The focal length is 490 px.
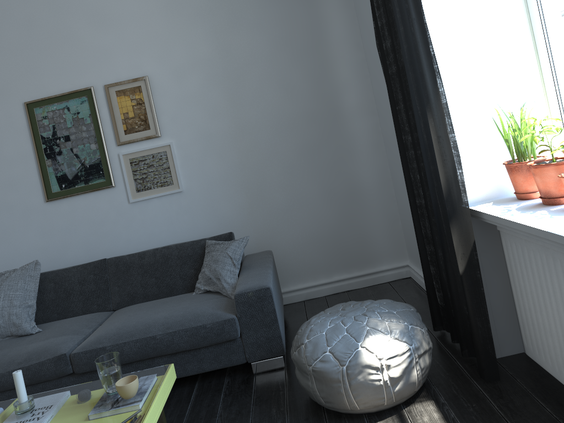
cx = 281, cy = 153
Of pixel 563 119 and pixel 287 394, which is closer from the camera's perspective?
pixel 563 119

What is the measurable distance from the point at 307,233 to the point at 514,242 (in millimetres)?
2064

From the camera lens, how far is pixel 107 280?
3.51 m

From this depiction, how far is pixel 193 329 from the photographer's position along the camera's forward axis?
2.72 meters

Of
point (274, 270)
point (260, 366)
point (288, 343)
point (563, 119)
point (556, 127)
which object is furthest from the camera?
point (274, 270)

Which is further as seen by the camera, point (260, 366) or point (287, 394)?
point (260, 366)

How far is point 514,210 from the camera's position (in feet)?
6.70

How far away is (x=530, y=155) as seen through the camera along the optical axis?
86.0 inches

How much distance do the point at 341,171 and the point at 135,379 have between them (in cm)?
236

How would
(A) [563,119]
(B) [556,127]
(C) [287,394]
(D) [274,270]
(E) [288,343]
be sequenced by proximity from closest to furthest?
(B) [556,127] → (A) [563,119] → (C) [287,394] → (E) [288,343] → (D) [274,270]

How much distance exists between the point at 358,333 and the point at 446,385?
0.49 m

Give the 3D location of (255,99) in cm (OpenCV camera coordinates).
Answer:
(-21, -44, 390)

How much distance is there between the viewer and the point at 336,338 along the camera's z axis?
2202mm

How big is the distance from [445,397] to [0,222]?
349 cm

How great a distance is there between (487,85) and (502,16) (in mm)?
343

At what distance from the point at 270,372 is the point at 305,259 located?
1.24 m

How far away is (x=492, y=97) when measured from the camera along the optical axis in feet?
7.78

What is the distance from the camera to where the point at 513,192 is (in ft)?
7.80

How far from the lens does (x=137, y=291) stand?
3.45 meters

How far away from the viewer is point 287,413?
2.29 metres

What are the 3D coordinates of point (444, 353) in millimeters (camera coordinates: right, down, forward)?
(849, 1047, 2537)

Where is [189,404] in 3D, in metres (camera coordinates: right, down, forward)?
(-0.50, 1.34, 2.59)
